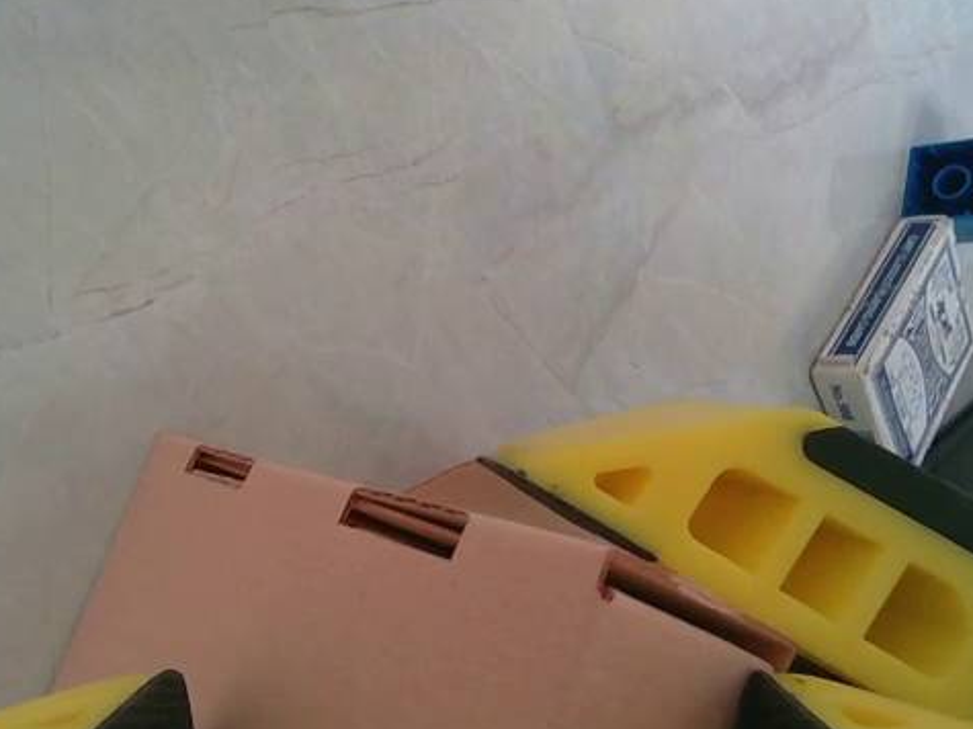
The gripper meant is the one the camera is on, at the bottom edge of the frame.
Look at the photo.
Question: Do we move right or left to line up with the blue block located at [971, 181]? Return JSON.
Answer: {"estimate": "right"}

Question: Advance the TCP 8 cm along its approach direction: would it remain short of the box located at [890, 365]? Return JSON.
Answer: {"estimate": true}

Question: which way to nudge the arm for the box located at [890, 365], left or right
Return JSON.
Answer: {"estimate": "right"}

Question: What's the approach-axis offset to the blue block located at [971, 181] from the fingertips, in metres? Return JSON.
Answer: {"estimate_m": 0.250}

